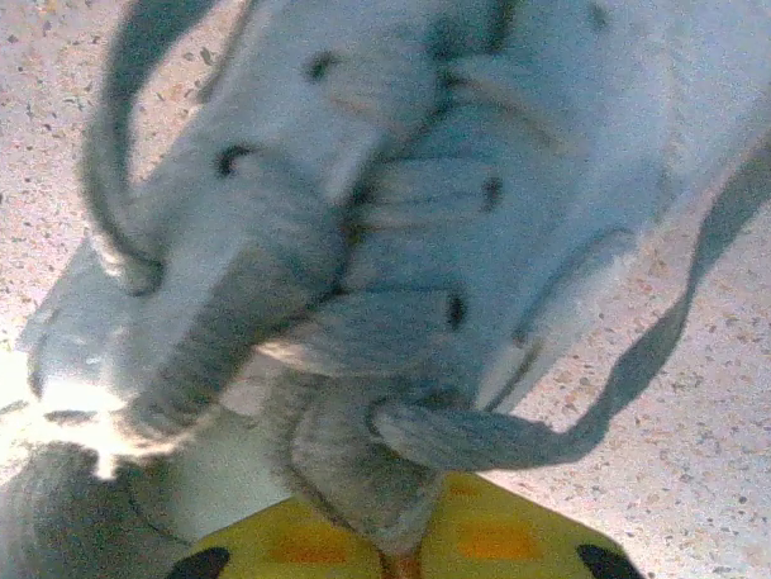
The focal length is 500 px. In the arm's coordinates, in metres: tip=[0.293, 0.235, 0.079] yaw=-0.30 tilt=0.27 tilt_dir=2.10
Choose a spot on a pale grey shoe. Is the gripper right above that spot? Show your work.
Pale grey shoe: pixel (564, 126)
Going straight down, the gripper lands at: (443, 359)
Gap right in the picture ≈ 0.025 m
Gap up in the picture ≈ 0.064 m
Picture right, in the arm's axes = (cos(yaw), sin(yaw)) = (cos(-0.30), sin(-0.30)) = (0.955, -0.296)
Picture up, in the arm's axes = (-sin(yaw), cos(yaw)) = (0.296, 0.955)
Move = gap right × picture right + gap up × picture up = 0.025 × (0.955, -0.296) + 0.064 × (0.296, 0.955) = (0.043, 0.054) m
New position = tip + move = (0.293, 0.235) + (0.043, 0.054) = (0.336, 0.289) m
Distance to move = √(0.043² + 0.054²) = 0.069 m
Lined up (within 0.02 m)? 0.069 ≥ 0.02, so no
